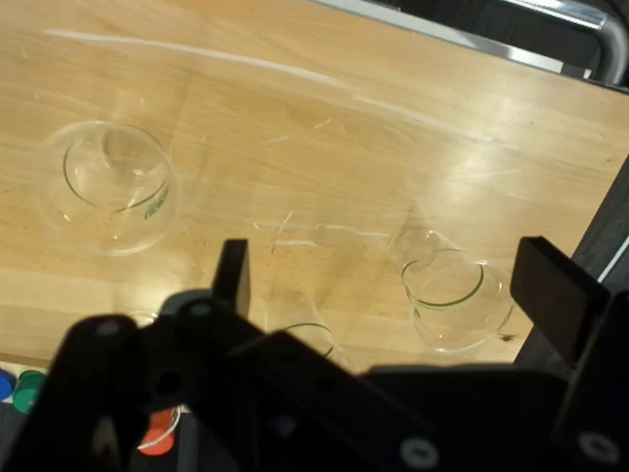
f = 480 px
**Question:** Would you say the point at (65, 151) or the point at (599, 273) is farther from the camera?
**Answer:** point at (599, 273)

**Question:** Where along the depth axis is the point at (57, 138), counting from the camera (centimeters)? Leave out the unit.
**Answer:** 39.8

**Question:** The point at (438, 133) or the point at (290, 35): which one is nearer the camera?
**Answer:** point at (290, 35)

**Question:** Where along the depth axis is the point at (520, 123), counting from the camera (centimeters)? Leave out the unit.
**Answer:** 46.0

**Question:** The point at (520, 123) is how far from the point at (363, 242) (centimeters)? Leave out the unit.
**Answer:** 18.9

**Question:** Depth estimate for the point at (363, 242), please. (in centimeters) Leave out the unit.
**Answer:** 49.1

